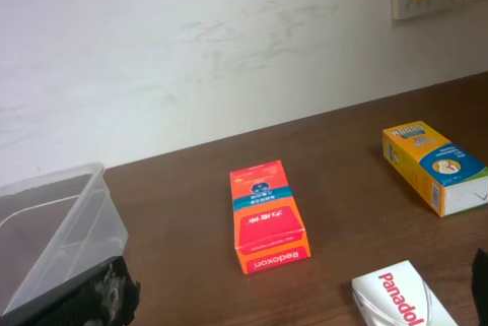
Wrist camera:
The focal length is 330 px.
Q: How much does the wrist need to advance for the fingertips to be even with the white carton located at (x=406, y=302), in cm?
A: About 10.4 centimeters along the axis.
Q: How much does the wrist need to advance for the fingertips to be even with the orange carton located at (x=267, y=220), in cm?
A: About 20.2 centimeters along the axis.
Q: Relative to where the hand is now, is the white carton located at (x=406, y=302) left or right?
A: Right, judging by the image.
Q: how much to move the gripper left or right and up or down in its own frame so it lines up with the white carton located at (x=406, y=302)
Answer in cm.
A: The sideways and vertical offset from the gripper's axis to the white carton located at (x=406, y=302) is 8.8 centimeters to the right and 13.0 centimeters down.
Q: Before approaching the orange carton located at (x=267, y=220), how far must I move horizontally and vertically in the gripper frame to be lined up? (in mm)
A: It's 21 millimeters to the left and 129 millimeters down.
